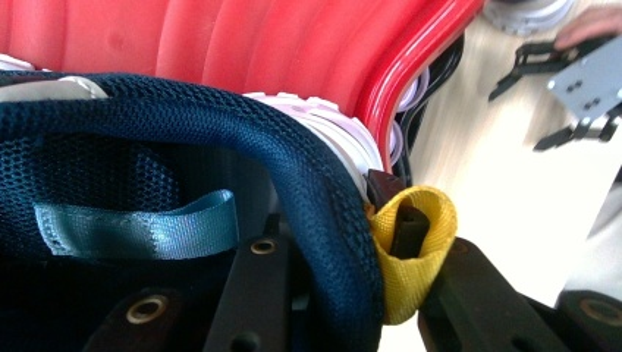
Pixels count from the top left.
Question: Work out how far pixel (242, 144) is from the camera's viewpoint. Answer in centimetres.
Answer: Around 8.3 cm.

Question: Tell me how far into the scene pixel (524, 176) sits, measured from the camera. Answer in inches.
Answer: Roughly 16.2 in from the viewpoint.

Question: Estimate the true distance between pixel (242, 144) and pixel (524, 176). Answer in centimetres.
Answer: It's about 44.1 cm.

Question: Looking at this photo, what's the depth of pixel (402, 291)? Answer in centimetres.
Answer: It's roughly 7.3 cm from the lens.

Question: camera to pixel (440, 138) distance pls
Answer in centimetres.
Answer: Roughly 43.5 cm from the viewpoint.

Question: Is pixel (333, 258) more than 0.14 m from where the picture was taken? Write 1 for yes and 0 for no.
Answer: 0

